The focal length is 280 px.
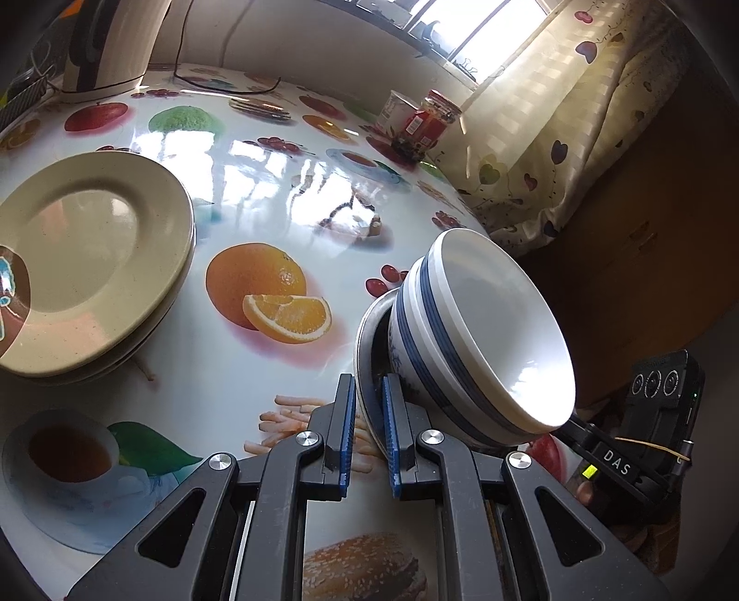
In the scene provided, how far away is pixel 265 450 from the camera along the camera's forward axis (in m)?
0.116

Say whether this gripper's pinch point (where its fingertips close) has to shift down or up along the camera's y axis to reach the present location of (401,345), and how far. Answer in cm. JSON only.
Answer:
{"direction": "up", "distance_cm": 2.1}

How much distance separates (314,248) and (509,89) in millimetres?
631

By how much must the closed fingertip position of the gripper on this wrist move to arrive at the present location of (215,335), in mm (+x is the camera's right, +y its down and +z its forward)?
(-79, -21, 1)

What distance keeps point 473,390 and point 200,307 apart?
137mm

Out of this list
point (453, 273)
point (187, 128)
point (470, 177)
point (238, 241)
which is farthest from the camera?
point (470, 177)

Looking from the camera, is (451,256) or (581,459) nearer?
(451,256)

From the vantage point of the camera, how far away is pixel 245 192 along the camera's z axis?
0.646 feet

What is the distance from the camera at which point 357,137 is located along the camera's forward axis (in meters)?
0.395

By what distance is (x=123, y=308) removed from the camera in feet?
0.273

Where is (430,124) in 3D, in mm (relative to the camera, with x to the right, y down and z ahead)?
(104, -305, 388)

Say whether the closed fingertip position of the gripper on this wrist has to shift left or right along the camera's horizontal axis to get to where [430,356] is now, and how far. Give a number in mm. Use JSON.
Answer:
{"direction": "right", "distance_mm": 23}

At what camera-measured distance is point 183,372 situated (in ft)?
0.371

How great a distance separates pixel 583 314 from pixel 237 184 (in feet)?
3.570

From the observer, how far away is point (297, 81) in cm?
44.4

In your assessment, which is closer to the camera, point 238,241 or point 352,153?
point 238,241

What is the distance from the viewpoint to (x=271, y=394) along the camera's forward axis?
0.133m

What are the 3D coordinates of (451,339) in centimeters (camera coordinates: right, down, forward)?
(2.8, 1.0, 9.3)

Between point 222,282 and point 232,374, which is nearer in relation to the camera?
point 232,374

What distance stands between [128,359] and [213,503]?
0.310 feet

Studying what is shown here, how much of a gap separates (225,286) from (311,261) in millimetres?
67

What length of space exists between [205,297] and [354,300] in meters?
0.100

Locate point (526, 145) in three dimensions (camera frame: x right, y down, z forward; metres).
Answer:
(0.359, -0.371, 0.489)

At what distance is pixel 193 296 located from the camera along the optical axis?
5.30 inches

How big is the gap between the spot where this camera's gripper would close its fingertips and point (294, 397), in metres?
0.039

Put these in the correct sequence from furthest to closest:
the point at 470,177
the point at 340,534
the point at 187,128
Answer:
the point at 470,177, the point at 187,128, the point at 340,534

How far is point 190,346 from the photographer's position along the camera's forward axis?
0.398 ft
